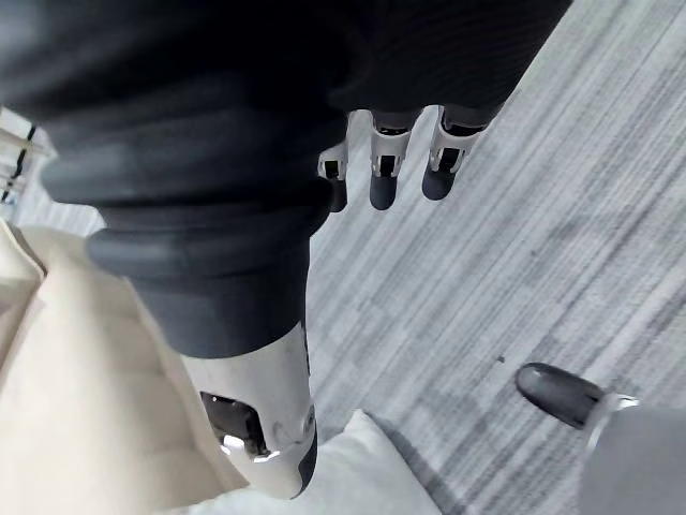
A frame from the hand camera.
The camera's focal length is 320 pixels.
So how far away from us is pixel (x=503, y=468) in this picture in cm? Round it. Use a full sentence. From the viewpoint of this photo, pixel (x=503, y=468) is 49 centimetres away.
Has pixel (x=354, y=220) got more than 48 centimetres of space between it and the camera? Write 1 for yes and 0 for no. 1
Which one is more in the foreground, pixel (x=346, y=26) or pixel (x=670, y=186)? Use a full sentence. The nearer to the camera, of pixel (x=346, y=26) and pixel (x=670, y=186), is pixel (x=346, y=26).
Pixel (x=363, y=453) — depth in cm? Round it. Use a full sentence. The z-distance from the camera to pixel (x=363, y=453) is 59 centimetres.
